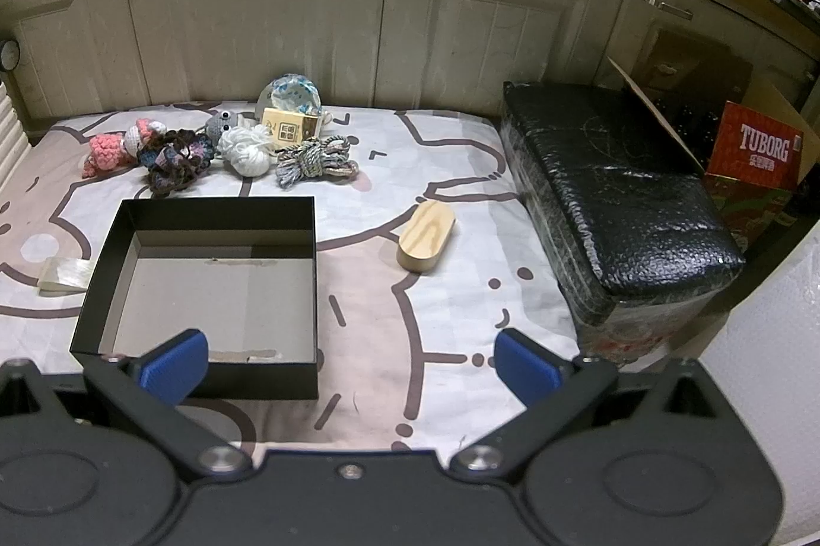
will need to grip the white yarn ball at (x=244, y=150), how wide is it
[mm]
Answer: 68 mm.
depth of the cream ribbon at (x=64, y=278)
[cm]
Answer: 39.1 cm.
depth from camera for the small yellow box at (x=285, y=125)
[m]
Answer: 0.543 m.
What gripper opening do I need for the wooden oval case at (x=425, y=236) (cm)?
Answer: 4.8 cm.
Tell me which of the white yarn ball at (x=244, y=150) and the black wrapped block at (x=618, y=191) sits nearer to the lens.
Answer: The black wrapped block.
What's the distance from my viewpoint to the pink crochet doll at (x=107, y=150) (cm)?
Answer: 49.5 cm.
